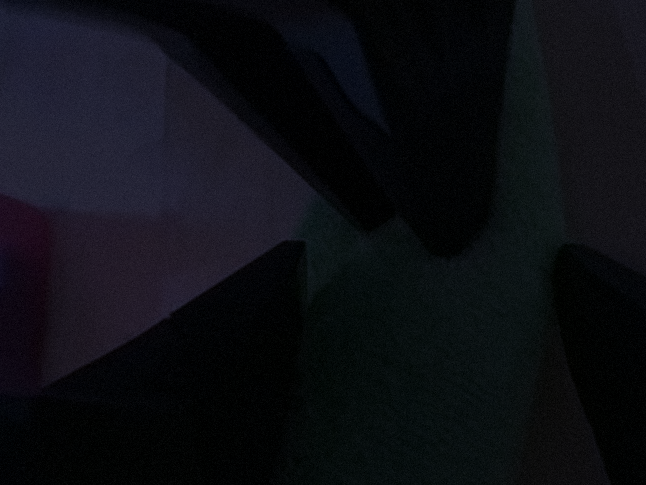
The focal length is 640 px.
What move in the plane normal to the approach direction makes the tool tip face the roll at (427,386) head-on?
The lateral and vertical move bringing the gripper in line with the roll at (427,386) is 0.2 centimeters to the left and 0.8 centimeters down.
